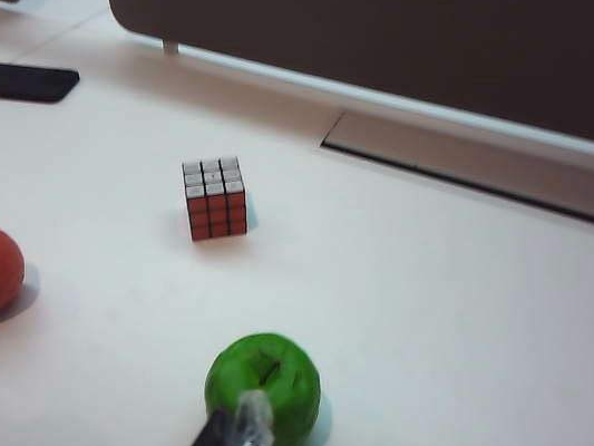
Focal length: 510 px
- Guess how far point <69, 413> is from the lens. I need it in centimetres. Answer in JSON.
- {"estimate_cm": 38.7}
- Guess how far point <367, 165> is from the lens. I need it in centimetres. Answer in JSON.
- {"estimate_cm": 62.6}
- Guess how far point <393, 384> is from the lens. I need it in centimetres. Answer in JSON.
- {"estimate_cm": 41.7}
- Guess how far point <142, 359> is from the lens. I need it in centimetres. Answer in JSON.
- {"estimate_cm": 42.3}
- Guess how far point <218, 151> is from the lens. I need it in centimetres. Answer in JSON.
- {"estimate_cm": 63.8}
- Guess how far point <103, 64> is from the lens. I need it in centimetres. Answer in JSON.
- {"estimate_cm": 78.8}
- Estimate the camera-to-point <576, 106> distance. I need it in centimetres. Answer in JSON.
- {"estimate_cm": 61.9}
